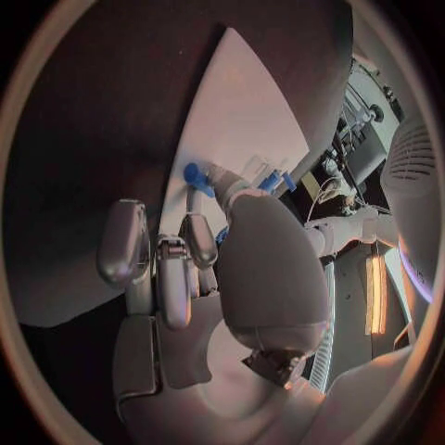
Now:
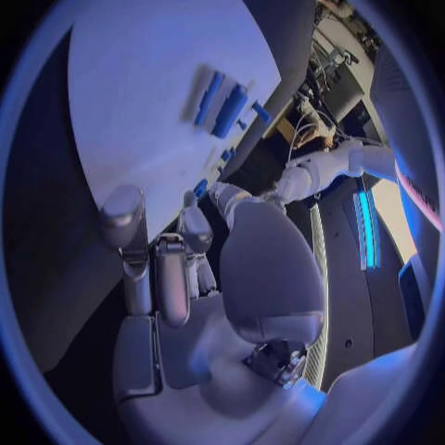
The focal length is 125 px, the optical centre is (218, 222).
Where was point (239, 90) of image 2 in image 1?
[275, 173]
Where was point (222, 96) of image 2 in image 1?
[262, 176]
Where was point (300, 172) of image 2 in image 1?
[317, 234]
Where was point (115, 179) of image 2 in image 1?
[178, 216]
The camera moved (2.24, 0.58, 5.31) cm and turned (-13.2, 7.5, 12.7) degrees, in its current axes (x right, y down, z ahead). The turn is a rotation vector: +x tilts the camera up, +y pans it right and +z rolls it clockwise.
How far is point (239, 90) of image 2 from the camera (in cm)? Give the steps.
In image 1: (275, 173)
Lens distortion: too large to triangulate
Estimated depth ≈ 11.1 cm
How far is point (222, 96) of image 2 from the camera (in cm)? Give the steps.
In image 1: (262, 176)
Lens distortion: too large to triangulate
Estimated depth ≈ 11.3 cm
